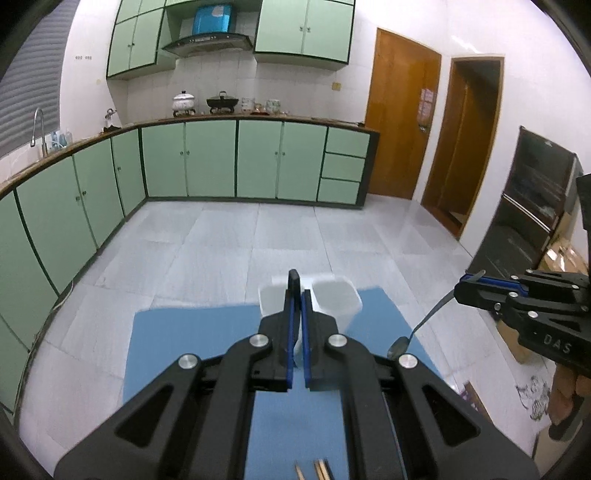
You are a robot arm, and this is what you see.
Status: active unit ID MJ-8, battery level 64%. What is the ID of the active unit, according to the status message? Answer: The active unit ID is MJ-8.
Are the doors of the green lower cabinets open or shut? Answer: They are shut.
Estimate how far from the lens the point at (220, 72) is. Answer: 5.7 ft
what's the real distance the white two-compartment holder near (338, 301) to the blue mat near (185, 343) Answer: 0.9 ft
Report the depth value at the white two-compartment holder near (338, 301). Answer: 1.2 ft
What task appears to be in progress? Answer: Utensils appear to be being sorted into a white container using hand-held grippers.
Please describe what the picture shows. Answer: The picture shows a kitchen with green cabinets and a pale tiled floor, where a black gripper is positioned above a blue mat holding a white container, while another gripper at the right holds a metal utensil.
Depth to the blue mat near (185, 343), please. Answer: 1.1 ft
